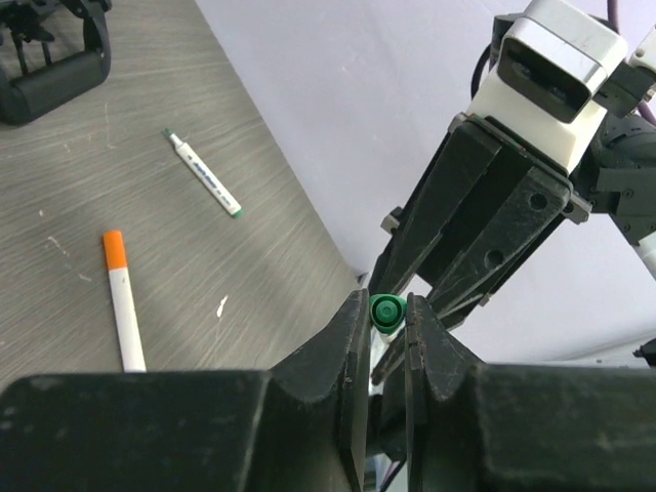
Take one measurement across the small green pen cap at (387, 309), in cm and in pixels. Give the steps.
Physical span ~ 1.2 cm
Edge pixels: (387, 294), (387, 334)
Span in the image = 334 - 294 = 40 px
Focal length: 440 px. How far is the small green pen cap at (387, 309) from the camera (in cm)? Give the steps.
Distance from the camera = focal length * physical span / span in the image = 440 * 1.2 / 40 = 13.2 cm
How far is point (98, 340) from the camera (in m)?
0.299
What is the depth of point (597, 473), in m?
0.030
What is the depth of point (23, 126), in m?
0.306
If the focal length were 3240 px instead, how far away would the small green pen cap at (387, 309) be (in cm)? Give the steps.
Distance from the camera = focal length * physical span / span in the image = 3240 * 1.2 / 40 = 97.2 cm
